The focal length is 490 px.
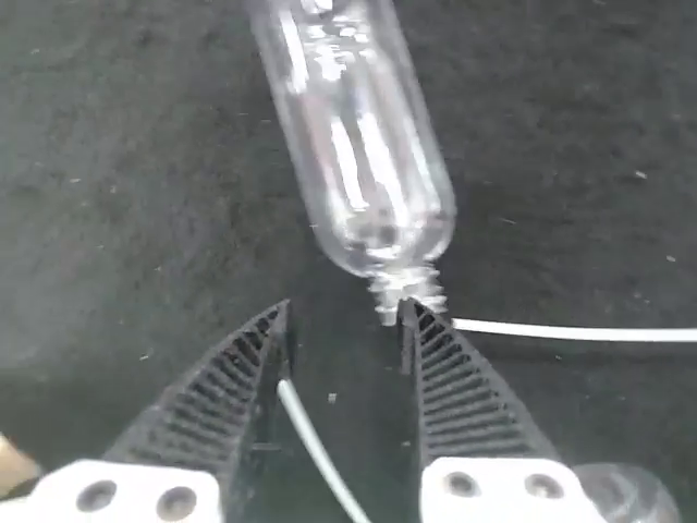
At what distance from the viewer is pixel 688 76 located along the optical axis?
6.21 inches

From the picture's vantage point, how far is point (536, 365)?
15.4 cm

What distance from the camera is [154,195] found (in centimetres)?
17.5

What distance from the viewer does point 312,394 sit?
16.1cm

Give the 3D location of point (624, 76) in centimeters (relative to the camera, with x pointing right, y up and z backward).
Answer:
(9.1, 5.7, -16.0)

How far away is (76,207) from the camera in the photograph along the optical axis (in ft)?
0.582

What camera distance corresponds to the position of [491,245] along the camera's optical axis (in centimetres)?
15.9

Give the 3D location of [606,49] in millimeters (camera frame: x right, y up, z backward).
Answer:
(86, 67, -162)

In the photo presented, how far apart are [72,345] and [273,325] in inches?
3.79

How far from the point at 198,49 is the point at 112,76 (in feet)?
0.110

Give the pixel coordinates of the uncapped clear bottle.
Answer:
[359,143]

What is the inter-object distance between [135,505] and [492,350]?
114mm

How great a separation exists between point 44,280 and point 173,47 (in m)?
0.095

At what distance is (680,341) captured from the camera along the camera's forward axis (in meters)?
0.150

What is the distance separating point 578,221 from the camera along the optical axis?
0.515 feet
